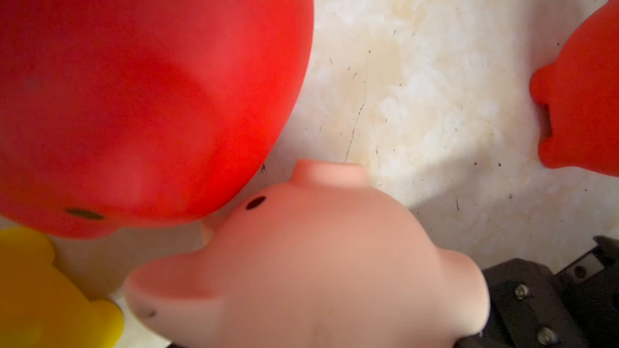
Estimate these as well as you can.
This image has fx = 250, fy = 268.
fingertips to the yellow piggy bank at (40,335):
9.3 centimetres
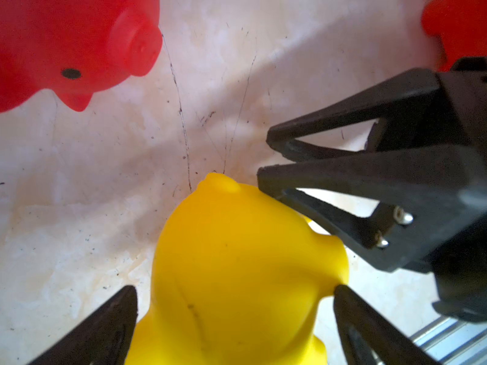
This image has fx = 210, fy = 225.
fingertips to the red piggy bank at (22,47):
13.3 centimetres
